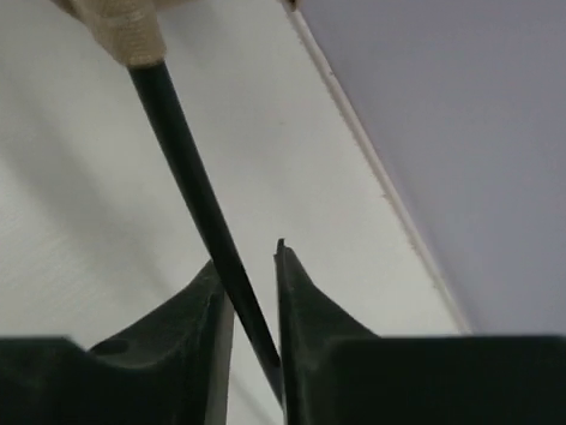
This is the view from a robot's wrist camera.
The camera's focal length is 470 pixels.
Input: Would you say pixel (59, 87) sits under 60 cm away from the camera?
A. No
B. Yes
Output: B
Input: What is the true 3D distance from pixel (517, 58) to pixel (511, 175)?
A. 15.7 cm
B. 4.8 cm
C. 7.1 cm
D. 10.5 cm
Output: C
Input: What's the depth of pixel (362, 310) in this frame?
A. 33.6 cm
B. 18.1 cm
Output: A
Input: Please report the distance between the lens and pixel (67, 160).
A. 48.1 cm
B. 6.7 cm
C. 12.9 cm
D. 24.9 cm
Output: D
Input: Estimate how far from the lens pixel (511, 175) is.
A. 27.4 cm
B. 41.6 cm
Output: A
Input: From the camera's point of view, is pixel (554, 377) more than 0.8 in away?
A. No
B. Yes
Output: B
